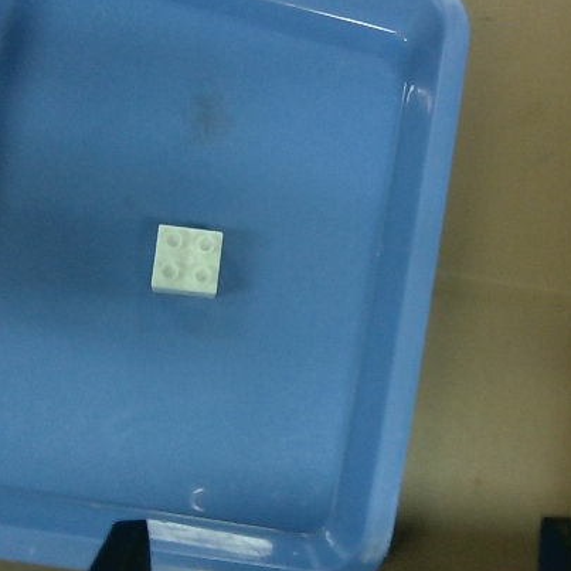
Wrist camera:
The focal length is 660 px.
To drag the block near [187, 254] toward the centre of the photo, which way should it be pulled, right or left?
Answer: right
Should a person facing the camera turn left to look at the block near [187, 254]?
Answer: no
